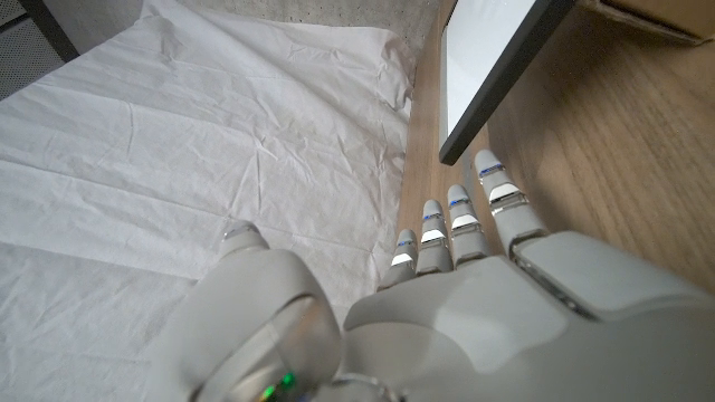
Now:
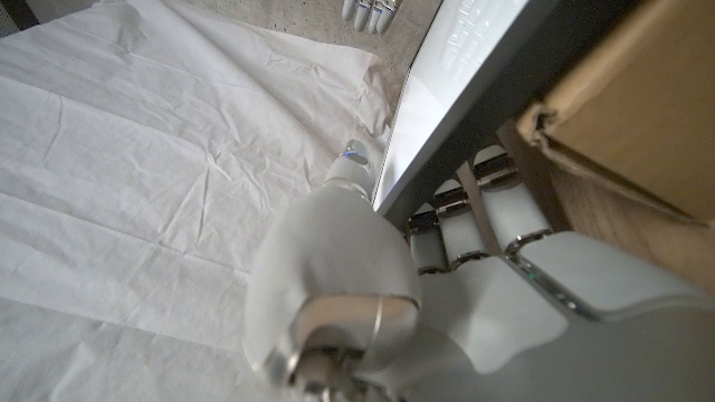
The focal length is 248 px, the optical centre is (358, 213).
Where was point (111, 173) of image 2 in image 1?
[180, 162]
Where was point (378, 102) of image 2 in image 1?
[397, 76]
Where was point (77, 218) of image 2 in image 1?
[162, 200]
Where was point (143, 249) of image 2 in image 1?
[217, 222]
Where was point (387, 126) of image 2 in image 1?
[407, 99]
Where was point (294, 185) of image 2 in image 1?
[332, 159]
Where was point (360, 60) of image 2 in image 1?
[376, 38]
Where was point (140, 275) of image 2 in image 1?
[219, 242]
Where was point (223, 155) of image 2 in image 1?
[268, 139]
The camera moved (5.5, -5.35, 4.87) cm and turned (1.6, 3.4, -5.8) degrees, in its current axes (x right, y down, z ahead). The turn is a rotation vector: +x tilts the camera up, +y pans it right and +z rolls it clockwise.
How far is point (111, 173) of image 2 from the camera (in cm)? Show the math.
Same point in image 1: (180, 162)
Lens distortion: small
Corrected for the turn = (180, 162) rotated by (-1.6, -3.4, 5.8) degrees = (164, 148)
Disparity in x = 164 - 111 = 53 px
Pixels from centre = 164 - 358 = -194 px
Depth = (focal length * move right - pixels from centre * move ahead) / disparity = (248 * 5.5 - (-194) * 4.87) / 53 = (1364 - (-944.78)) / 53 = 2308.78 / 53 = 43.6 cm
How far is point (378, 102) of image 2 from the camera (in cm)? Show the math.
Same point in image 1: (397, 76)
Lens distortion: small, but non-square pixels can throw off triangulation
Depth ≈ 75.9 cm
